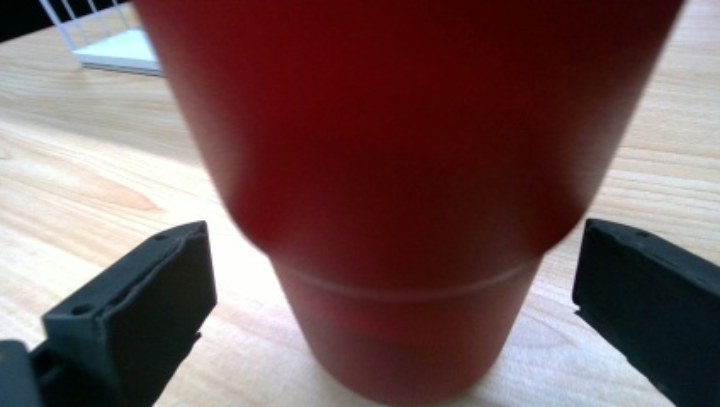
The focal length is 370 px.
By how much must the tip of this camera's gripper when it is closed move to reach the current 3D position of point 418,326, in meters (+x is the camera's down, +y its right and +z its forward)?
(0.020, 0.004, -0.033)

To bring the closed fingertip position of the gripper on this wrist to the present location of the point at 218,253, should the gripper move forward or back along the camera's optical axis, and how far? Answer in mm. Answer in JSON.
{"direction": "forward", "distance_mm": 58}

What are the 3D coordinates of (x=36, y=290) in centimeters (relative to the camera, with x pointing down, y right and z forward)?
(3.9, -14.3, 16.2)

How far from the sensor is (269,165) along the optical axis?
5.8 cm

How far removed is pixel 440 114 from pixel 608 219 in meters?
0.155

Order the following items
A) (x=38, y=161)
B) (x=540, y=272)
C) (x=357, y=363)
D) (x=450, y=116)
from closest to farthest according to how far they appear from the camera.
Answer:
(x=450, y=116) → (x=357, y=363) → (x=540, y=272) → (x=38, y=161)

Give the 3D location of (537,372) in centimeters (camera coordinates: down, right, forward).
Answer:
(5.4, 5.7, 11.8)

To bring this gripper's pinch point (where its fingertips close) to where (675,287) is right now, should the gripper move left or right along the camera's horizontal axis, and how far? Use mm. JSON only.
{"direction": "right", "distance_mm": 45}

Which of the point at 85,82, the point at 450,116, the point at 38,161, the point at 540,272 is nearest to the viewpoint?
the point at 450,116

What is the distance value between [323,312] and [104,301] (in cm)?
4.4

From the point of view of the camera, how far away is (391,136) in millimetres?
50

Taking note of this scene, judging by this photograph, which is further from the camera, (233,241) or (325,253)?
(233,241)

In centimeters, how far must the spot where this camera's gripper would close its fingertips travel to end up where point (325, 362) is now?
4.8

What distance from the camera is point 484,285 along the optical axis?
7.2 cm

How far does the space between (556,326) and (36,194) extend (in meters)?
0.278

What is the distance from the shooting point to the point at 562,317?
13.1 cm

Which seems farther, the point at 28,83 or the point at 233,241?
the point at 28,83

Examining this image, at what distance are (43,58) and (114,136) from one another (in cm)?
25.6

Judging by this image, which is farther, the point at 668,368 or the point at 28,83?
the point at 28,83

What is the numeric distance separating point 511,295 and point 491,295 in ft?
0.036

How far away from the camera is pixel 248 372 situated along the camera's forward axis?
5.03 inches

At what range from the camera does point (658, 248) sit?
6.9 centimetres

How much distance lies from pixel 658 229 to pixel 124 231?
9.79 inches

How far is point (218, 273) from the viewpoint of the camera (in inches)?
6.34

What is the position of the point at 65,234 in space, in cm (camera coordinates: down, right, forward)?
(1.6, -15.1, 18.8)

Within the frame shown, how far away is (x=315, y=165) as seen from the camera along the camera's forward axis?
0.055m

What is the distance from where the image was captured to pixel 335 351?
0.102 meters
